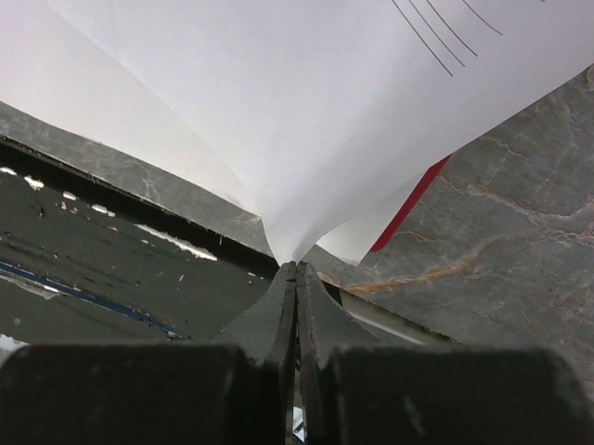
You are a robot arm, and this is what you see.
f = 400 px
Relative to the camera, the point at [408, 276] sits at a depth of 22.1 cm.
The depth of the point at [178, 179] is 19.3 cm.
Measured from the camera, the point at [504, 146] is 18.3 cm away.
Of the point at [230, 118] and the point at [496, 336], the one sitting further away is the point at [496, 336].
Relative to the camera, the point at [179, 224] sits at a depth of 20.8 cm.
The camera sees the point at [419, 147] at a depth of 17.6 cm.
